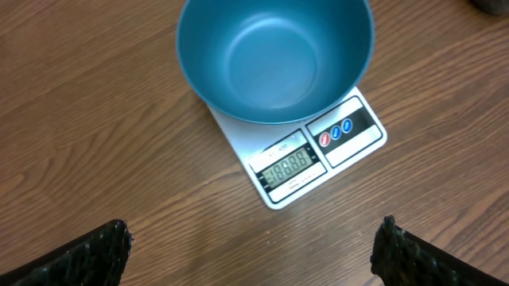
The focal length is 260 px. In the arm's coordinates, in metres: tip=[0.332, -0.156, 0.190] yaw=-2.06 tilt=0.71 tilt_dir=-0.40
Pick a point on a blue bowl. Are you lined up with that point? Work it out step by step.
Blue bowl: at (274, 54)
Spot straight below the gripper: (267, 218)
Error right in the picture ~ 0.010 m
Error up in the picture ~ 0.173 m
Picture right, in the arm's axes = (cos(yaw), sin(yaw)) = (cos(-2.06), sin(-2.06)) = (-0.470, -0.883)
Picture up, in the arm's axes = (-sin(yaw), cos(yaw)) = (0.883, -0.470)
Move = error right * picture right + error up * picture up = 0.010 * (-0.470, -0.883) + 0.173 * (0.883, -0.470) = (0.148, -0.090) m
Target = tip + move = (0.332, -0.156) + (0.148, -0.090) = (0.480, -0.246) m
Distance to move = sqrt(0.148**2 + (-0.090)**2) = 0.173 m
Lined up (within 0.02 m)? 0.173 >= 0.02, so no
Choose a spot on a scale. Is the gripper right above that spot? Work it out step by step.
Scale: at (294, 154)
Spot straight below the gripper: (267, 218)
Error right in the picture ~ 0.029 m
Error up in the picture ~ 0.067 m
Picture right, in the arm's axes = (cos(yaw), sin(yaw)) = (cos(-2.06), sin(-2.06)) = (-0.470, -0.883)
Picture up, in the arm's axes = (-sin(yaw), cos(yaw)) = (0.883, -0.470)
Move = error right * picture right + error up * picture up = 0.029 * (-0.470, -0.883) + 0.067 * (0.883, -0.470) = (0.046, -0.057) m
Target = tip + move = (0.332, -0.156) + (0.046, -0.057) = (0.378, -0.213) m
Distance to move = sqrt(0.046**2 + (-0.057)**2) = 0.073 m
Lined up (within 0.02 m)? 0.073 >= 0.02, so no
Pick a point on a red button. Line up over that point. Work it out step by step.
Red button: at (324, 136)
Spot straight below the gripper: (267, 218)
Error right in the picture ~ 0.062 m
Error up in the picture ~ 0.086 m
Picture right, in the arm's axes = (cos(yaw), sin(yaw)) = (cos(-2.06), sin(-2.06)) = (-0.470, -0.883)
Picture up, in the arm's axes = (-sin(yaw), cos(yaw)) = (0.883, -0.470)
Move = error right * picture right + error up * picture up = 0.062 * (-0.470, -0.883) + 0.086 * (0.883, -0.470) = (0.047, -0.095) m
Target = tip + move = (0.332, -0.156) + (0.047, -0.095) = (0.379, -0.251) m
Distance to move = sqrt(0.047**2 + (-0.095)**2) = 0.106 m
Lined up before moving (within 0.02 m)? 0.106 >= 0.02, so no
